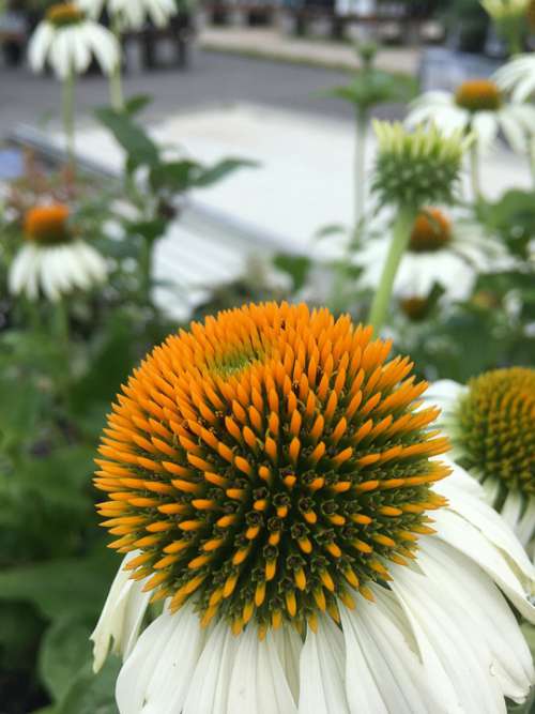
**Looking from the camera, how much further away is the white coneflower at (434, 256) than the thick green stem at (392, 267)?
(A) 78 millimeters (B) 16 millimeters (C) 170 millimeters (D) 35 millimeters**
C

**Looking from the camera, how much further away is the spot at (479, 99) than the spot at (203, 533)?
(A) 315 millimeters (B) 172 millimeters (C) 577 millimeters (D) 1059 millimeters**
A

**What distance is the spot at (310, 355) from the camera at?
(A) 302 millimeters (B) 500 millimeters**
A

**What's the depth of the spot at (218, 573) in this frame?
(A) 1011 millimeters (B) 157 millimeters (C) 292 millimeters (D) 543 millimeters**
C

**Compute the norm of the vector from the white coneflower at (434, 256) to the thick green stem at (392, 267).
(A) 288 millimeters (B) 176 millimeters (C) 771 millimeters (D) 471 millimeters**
B

